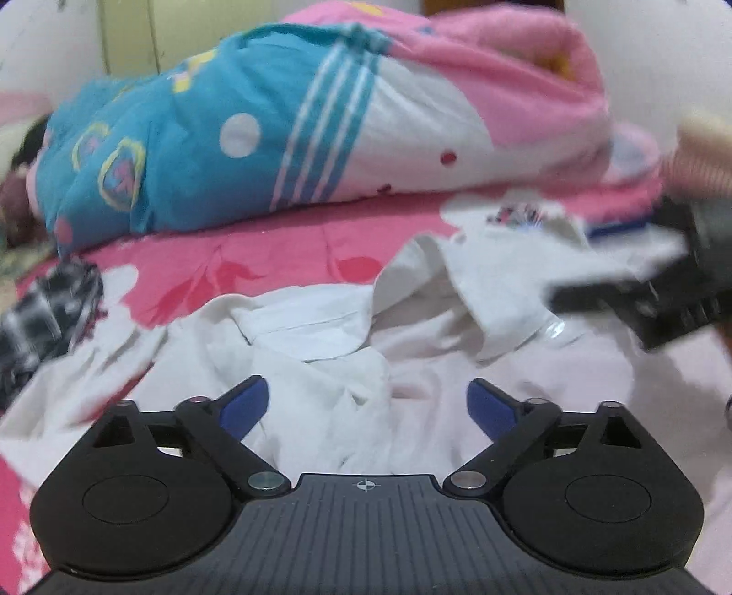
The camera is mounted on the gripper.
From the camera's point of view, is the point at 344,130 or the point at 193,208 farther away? the point at 193,208
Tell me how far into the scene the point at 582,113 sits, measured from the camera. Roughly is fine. 363mm
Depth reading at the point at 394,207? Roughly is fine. 436mm
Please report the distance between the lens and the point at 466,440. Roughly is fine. 176mm
